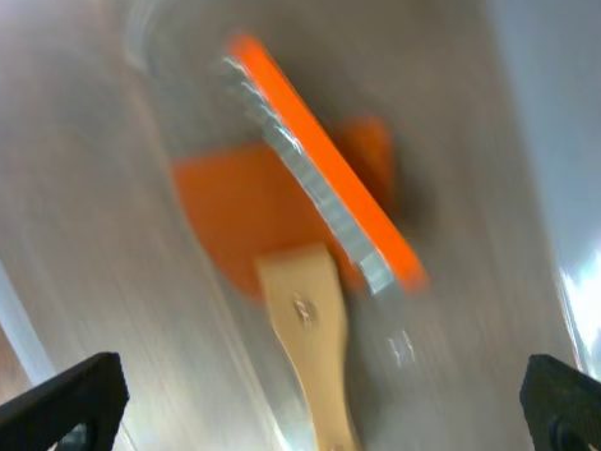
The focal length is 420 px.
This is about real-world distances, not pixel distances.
Operator: what is distance between pixel (195, 197) and pixel (116, 408)
Tell me briefly.
Robot: Straight-line distance, pixel (195, 197) to pixel (116, 408): 11.7 centimetres.
Operator: Find a wooden handle. Give the pixel, then the depth in centimeters.
Robot: (311, 339), 19.3 centimetres
